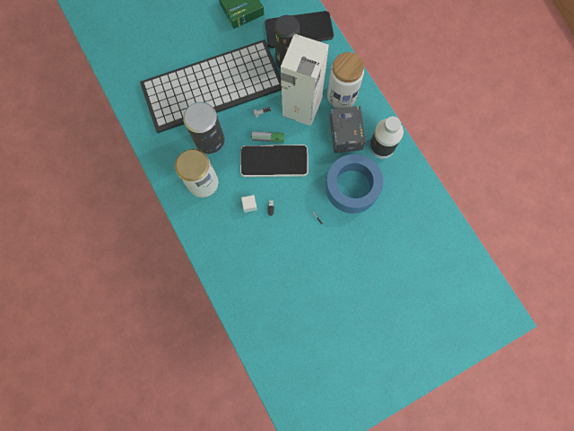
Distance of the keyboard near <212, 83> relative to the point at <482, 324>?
approx. 76.6 centimetres

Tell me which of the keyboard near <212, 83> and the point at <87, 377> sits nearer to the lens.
the keyboard near <212, 83>

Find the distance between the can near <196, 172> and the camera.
approx. 90.6 centimetres

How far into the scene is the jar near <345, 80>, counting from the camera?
approx. 94.5 centimetres

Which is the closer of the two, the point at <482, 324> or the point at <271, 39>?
the point at <482, 324>

